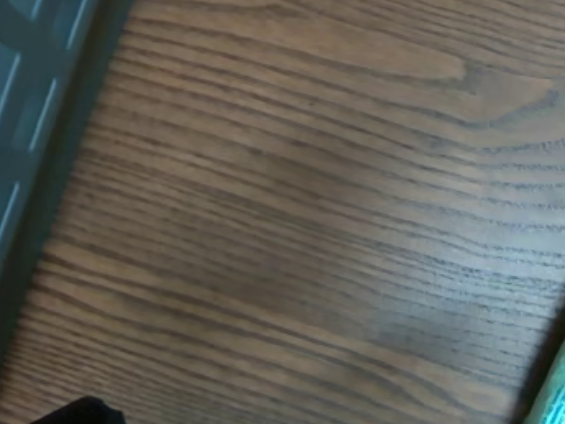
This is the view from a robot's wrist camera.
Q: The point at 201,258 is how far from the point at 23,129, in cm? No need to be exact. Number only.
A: 8
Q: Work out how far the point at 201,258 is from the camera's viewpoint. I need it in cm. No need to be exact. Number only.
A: 22
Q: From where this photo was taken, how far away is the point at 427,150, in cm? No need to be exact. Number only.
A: 21
